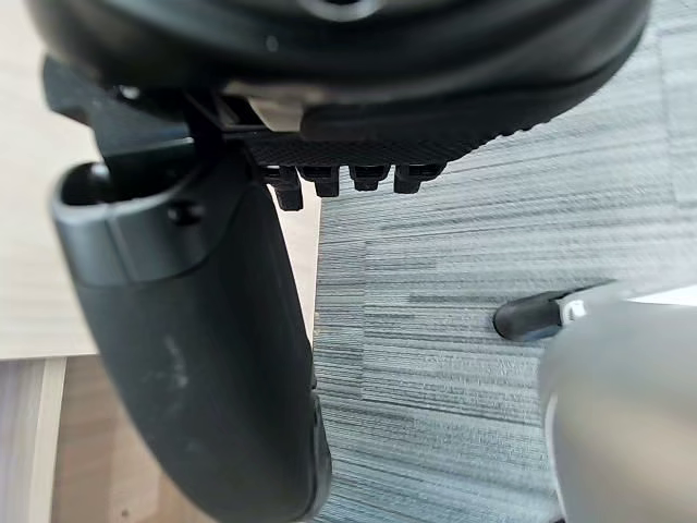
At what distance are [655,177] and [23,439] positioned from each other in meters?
0.83

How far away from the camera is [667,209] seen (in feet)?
1.53

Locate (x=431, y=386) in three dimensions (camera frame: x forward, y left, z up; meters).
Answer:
(0.573, -0.135, -0.212)

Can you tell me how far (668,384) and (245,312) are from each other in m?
0.18

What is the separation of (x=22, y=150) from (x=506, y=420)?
2.206 ft

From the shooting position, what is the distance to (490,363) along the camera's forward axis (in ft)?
1.76

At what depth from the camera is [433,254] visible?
0.61 m

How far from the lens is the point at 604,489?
0.12 m

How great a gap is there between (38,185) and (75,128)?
0.07m

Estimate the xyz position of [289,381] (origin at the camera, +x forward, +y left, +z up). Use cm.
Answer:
(7.3, 1.5, -2.6)

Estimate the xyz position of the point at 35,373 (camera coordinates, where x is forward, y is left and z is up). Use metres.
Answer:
(0.304, 0.302, -0.103)

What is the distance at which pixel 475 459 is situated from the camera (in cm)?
52.5

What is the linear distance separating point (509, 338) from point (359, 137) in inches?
21.24

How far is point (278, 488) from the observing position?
0.08 metres

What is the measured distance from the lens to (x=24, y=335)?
0.28 m

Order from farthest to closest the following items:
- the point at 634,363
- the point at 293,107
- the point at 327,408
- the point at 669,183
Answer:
the point at 327,408
the point at 669,183
the point at 634,363
the point at 293,107

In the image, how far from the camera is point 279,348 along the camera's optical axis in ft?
0.23

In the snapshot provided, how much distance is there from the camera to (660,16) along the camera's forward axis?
0.50 m

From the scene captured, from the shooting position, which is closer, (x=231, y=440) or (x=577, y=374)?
(x=231, y=440)

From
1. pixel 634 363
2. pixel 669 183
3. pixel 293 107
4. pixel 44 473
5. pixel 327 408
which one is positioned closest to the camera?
pixel 293 107

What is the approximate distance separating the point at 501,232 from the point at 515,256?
1.86 inches

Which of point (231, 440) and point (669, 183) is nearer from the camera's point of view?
point (231, 440)

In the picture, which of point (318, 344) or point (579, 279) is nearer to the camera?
point (579, 279)
